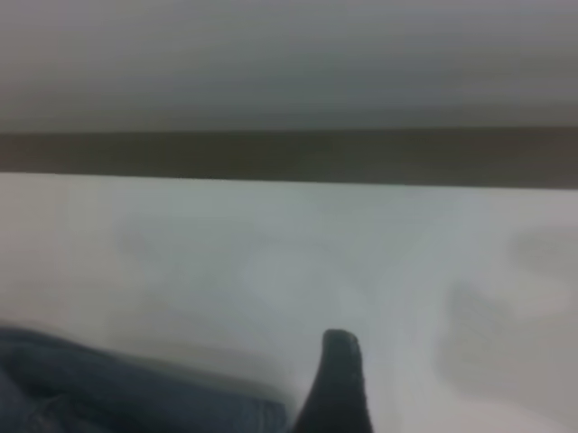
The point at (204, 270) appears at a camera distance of forty-one centimetres.
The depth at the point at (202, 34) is thirty-seven centimetres.
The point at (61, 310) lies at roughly forty-three centimetres from the camera.
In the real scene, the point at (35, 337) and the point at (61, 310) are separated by three centimetres, point to point.
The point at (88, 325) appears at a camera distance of forty-two centimetres.
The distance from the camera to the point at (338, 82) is forty centimetres.
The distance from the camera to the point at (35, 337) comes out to forty-two centimetres.
